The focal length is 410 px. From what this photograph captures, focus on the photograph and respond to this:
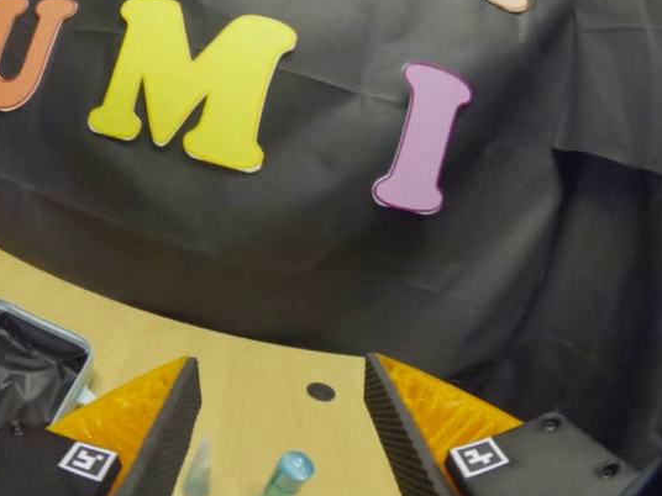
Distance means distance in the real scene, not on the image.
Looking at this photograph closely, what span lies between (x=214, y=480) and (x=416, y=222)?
0.625m

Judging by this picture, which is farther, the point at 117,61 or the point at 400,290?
the point at 400,290

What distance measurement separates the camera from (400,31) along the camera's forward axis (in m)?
0.661

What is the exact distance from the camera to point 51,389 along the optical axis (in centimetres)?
41.6

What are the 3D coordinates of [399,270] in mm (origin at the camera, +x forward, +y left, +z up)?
(828, -142, -53)

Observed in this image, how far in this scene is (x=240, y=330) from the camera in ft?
2.747

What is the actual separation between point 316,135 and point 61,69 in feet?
1.691

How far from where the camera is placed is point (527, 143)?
0.794 metres

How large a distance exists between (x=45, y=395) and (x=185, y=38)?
0.705m

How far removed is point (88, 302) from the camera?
0.691 m

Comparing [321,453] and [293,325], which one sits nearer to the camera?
[321,453]

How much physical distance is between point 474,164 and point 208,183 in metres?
0.527

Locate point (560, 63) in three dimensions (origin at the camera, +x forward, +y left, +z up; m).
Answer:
(0.750, -0.556, 0.465)

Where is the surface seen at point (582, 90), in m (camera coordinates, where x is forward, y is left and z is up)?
(0.769, -0.618, 0.401)

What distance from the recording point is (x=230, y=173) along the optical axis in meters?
0.708

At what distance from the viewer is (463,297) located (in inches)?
35.22

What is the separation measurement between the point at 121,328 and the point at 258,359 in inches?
10.49

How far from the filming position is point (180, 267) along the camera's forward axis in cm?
76.8

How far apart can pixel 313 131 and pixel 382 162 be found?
141mm

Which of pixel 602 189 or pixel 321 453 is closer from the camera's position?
pixel 321 453

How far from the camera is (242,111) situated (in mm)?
670
